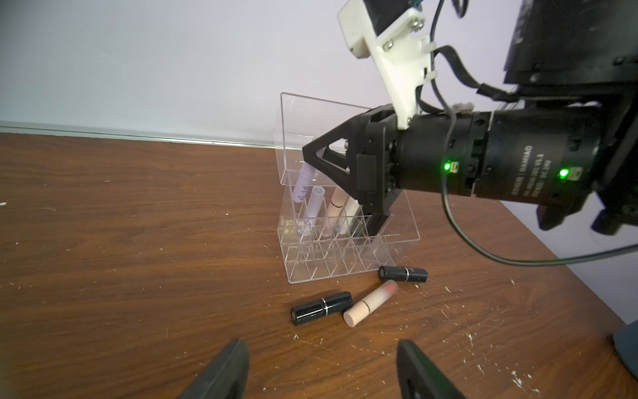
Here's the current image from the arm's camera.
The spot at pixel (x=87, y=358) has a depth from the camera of 0.20 m.
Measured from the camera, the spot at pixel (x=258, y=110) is 0.45 m away.
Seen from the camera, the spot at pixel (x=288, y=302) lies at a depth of 0.28 m.
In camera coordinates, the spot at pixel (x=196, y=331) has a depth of 0.23 m.
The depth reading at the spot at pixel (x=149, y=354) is 0.21 m.
